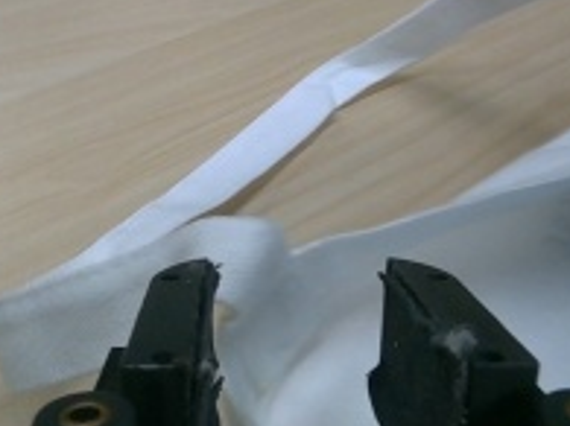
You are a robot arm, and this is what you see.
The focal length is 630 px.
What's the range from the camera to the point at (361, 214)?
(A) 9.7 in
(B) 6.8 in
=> A
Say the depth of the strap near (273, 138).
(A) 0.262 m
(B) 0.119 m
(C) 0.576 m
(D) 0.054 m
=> A
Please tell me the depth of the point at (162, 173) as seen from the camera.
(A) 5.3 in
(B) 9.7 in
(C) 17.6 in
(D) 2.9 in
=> B
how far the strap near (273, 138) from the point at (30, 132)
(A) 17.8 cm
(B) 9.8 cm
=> B
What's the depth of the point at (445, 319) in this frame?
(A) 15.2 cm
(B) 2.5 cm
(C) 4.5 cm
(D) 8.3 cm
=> D
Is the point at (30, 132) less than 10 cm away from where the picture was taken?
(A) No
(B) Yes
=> A
